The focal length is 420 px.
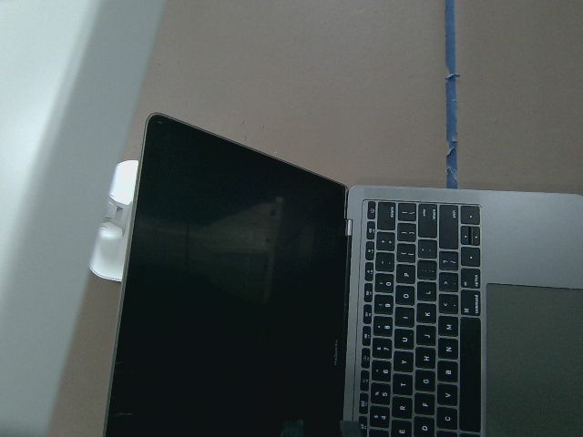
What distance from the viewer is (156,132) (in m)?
0.26

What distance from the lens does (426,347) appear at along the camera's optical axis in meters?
0.37

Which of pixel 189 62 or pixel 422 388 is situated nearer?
pixel 422 388

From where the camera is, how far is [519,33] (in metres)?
0.42

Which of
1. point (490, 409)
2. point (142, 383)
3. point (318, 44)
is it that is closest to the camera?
point (142, 383)

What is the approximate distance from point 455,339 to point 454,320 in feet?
0.05

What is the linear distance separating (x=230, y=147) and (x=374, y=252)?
173 mm

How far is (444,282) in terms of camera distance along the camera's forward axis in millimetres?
377

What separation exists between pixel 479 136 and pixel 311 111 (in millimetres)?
164

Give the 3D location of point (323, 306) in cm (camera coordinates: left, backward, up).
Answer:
(-2.8, -37.2, -7.5)

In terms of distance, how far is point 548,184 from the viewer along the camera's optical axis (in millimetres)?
389

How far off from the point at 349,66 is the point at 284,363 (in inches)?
11.78

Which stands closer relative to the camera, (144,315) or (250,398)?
(144,315)

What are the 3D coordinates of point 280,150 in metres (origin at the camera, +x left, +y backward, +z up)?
(0.012, -0.429, 0.071)

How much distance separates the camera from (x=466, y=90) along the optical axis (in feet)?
1.37

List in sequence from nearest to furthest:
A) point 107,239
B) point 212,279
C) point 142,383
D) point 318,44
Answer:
1. point 142,383
2. point 212,279
3. point 107,239
4. point 318,44

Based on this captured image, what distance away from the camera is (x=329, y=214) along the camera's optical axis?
38.3 cm

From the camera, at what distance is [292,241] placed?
345 mm

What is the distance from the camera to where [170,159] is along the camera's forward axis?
0.27m

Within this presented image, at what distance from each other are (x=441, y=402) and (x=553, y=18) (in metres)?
0.39

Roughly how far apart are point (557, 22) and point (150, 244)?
1.452ft

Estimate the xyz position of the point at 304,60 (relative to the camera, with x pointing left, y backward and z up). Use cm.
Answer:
(-1.3, -44.5, 16.9)

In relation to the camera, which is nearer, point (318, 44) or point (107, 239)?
point (107, 239)
